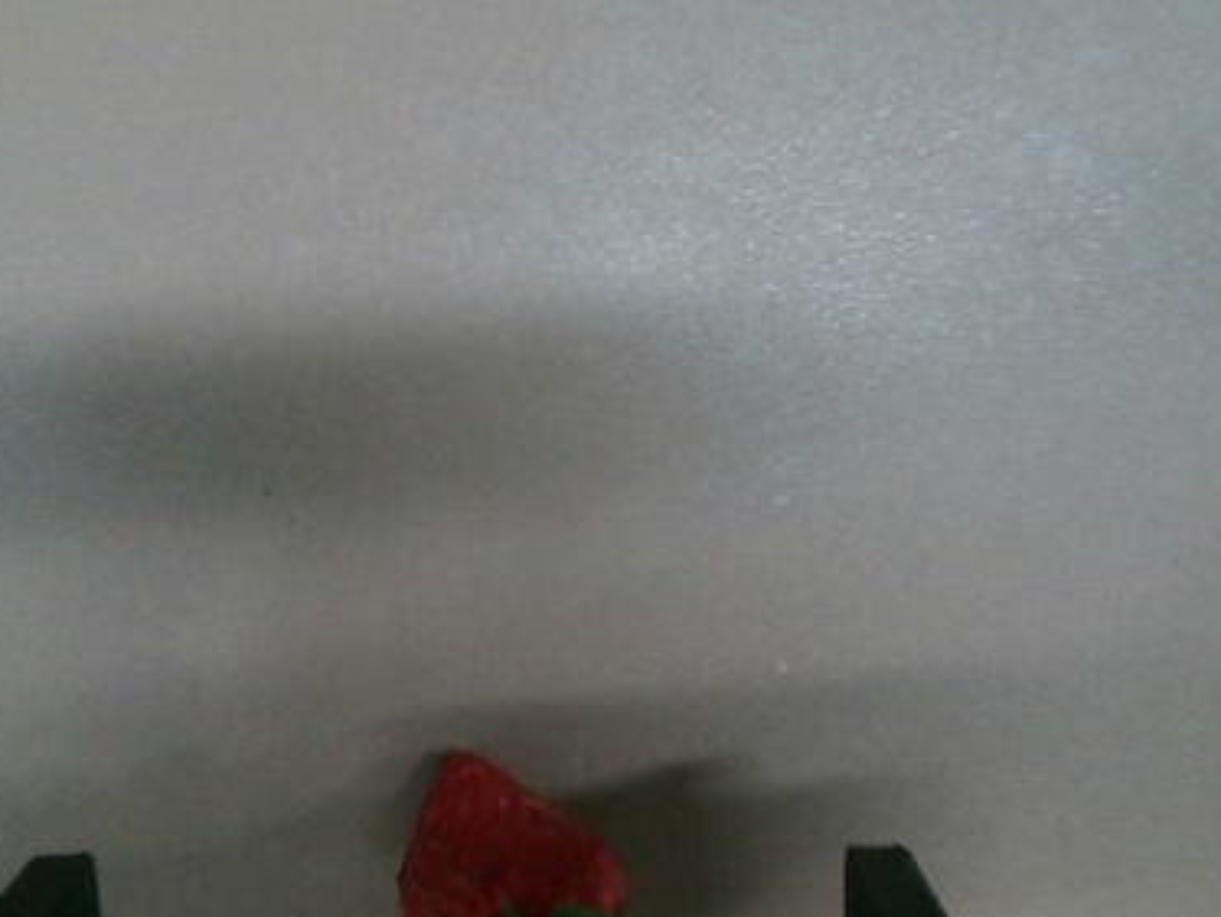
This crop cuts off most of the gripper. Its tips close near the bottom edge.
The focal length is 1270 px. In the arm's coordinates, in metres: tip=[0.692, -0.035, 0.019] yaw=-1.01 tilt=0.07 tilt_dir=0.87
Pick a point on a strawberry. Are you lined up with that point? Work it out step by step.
Strawberry: at (504, 912)
Spot straight below the gripper: (480, 865)
Offset right in the picture ≈ 0.003 m
Offset up in the picture ≈ -0.005 m
Picture right, in the arm's axes = (cos(yaw), sin(yaw)) = (cos(-1.01), sin(-1.01)) = (0.532, -0.847)
Picture up, in the arm's axes = (-sin(yaw), cos(yaw)) = (0.847, 0.532)
Move = offset right × picture right + offset up × picture up = 0.003 × (0.532, -0.847) + (-0.005) × (0.847, 0.532) = (-0.003, -0.005) m
Target = tip + move = (0.692, -0.035) + (-0.003, -0.005) = (0.689, -0.040) m
Distance to move = √((-0.003)² + (-0.005)²) = 0.006 m
Lined up (within 0.02 m)? 0.006 < 0.02, so yes
